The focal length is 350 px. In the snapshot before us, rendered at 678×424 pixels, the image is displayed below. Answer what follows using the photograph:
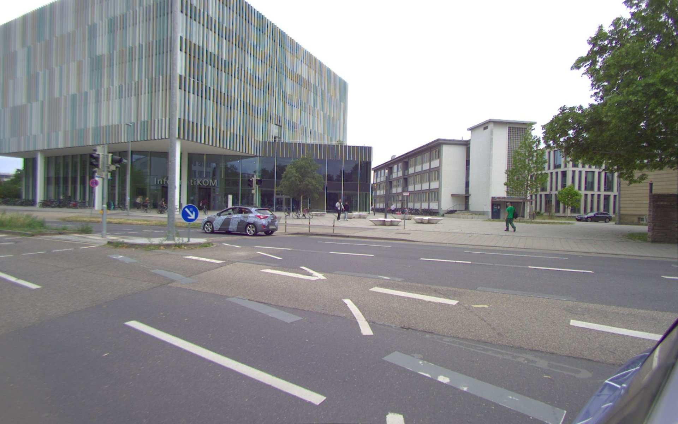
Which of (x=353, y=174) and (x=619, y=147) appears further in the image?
(x=353, y=174)

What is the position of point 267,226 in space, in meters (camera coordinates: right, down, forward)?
(-3.32, 0.88, 17.24)

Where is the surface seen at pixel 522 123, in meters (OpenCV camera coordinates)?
(25.50, -10.95, 47.54)

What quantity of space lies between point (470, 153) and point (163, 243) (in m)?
54.5

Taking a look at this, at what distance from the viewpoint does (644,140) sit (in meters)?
21.4

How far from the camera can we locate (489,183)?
47.1 m

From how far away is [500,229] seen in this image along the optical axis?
2251 cm

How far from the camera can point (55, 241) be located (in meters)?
12.0

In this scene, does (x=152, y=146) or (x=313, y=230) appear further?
(x=152, y=146)

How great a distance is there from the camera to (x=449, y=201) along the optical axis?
53233mm

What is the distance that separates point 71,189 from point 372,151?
157ft

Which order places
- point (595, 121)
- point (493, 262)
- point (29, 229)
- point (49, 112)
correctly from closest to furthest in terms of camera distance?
1. point (493, 262)
2. point (29, 229)
3. point (595, 121)
4. point (49, 112)

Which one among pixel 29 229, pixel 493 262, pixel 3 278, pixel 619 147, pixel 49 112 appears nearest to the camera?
pixel 3 278

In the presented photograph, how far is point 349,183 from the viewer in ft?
173

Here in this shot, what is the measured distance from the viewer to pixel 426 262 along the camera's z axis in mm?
9298

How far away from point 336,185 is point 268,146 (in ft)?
37.5

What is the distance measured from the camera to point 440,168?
53.1m

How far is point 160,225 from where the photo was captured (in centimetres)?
2320

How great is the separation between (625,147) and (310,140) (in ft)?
158

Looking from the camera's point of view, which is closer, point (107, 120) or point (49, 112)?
point (107, 120)

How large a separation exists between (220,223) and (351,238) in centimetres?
673

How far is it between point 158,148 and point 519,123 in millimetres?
48585

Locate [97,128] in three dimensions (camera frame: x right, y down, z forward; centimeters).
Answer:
(-2975, -960, 4402)
